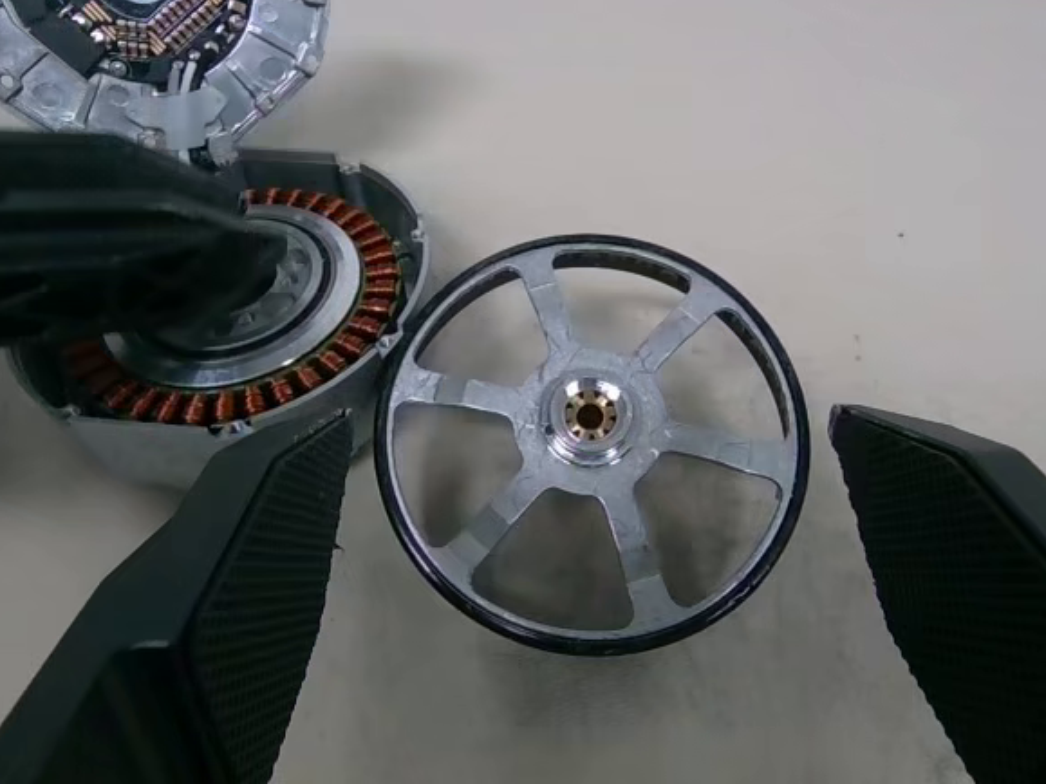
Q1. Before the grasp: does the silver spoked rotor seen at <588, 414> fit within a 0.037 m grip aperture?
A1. no

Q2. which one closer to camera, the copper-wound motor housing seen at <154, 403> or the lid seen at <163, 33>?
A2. the copper-wound motor housing

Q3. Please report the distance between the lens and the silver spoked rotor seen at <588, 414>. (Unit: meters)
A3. 0.139 m

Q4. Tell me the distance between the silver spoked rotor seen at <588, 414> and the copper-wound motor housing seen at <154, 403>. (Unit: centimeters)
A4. 9.1 cm

